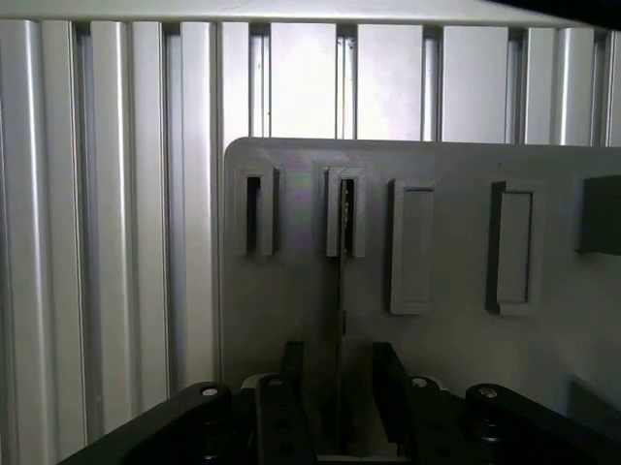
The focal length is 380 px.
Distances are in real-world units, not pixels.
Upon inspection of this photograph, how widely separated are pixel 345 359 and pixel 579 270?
0.378ft

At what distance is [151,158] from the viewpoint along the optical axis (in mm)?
175

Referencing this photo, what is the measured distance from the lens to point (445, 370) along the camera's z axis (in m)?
0.17

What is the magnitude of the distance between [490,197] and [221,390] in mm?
139

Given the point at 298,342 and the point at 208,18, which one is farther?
the point at 208,18

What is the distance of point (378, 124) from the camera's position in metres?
0.17

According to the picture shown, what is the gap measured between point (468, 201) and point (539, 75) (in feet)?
0.23

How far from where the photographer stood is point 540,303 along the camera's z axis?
174 millimetres

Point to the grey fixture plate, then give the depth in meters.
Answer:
(456,340), 0.174 meters

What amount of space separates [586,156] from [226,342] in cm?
18.4

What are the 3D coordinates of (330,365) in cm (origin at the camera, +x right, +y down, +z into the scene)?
(0.9, 5.9, 17.4)

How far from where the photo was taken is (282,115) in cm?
17.4

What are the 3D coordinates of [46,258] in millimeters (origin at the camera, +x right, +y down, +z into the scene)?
(-123, 10, 176)

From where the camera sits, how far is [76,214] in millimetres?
175

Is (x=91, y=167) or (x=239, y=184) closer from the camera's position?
(x=239, y=184)

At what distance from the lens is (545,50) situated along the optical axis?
0.577ft

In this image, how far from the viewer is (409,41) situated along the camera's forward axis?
17.4 centimetres
